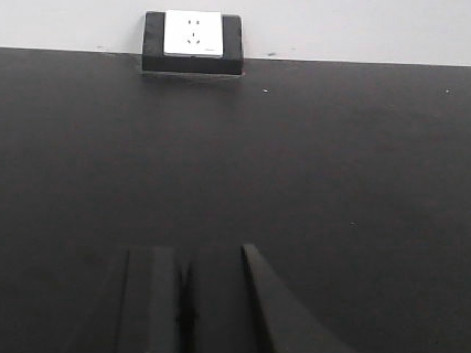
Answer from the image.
4.3 cm of clearance, enough for the wall socket at (193, 31)? -> no
